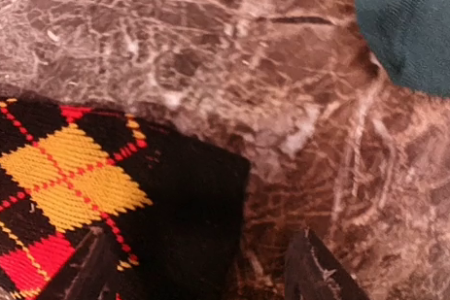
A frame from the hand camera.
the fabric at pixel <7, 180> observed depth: 0.103 m
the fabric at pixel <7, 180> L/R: left
